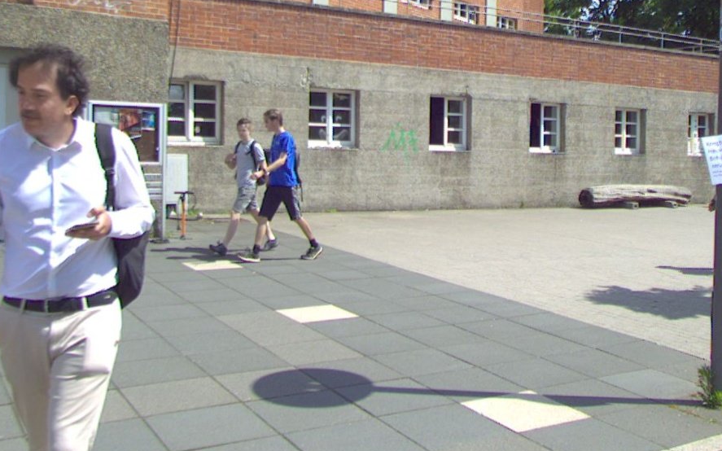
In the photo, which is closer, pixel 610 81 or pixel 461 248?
pixel 461 248

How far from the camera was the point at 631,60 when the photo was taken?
20.6 m

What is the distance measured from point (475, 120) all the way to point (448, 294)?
34.9 feet

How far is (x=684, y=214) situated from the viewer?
18687 mm

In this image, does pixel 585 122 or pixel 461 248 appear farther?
pixel 585 122

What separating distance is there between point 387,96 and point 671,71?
30.2 feet

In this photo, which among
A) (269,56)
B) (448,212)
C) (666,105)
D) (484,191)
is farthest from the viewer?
(666,105)

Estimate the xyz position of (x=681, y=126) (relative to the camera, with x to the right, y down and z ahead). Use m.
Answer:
(8.88, -2.62, 21.80)

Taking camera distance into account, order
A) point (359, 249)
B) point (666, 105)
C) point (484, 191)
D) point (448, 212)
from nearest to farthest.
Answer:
point (359, 249), point (448, 212), point (484, 191), point (666, 105)

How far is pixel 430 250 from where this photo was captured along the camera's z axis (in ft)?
37.2

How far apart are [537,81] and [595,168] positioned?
284 cm

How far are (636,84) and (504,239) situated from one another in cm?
1012

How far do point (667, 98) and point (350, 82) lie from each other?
9859 mm

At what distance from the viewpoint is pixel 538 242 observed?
41.3 feet

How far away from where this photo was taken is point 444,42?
17651mm

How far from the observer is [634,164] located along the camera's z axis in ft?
68.8

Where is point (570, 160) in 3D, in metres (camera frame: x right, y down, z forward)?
(5.23, -1.55, 19.81)

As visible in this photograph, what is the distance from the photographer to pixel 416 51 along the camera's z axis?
17.3 metres

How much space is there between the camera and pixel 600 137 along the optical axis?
20.3 meters

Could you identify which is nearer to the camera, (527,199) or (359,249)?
(359,249)

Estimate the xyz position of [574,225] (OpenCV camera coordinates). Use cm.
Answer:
(408, -1, 1528)

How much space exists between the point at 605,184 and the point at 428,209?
528 centimetres

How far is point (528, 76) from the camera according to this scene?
1889 cm
